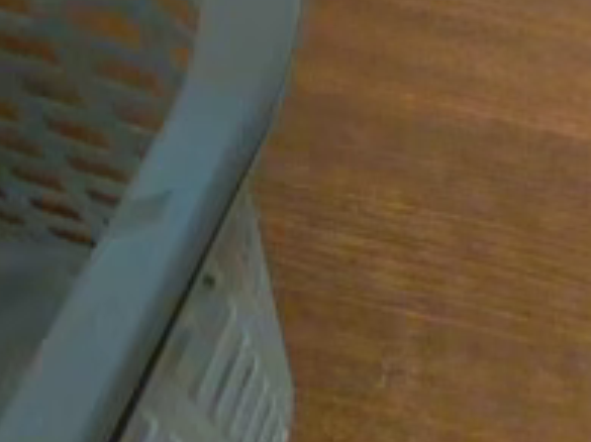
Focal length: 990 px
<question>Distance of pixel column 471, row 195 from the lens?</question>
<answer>0.468 m</answer>
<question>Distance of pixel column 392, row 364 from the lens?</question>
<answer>0.439 m</answer>
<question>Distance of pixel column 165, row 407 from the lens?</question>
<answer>0.241 m</answer>
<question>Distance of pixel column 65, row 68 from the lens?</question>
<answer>0.300 m</answer>
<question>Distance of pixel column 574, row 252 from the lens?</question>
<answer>0.444 m</answer>
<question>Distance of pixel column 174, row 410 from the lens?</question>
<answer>0.250 m</answer>
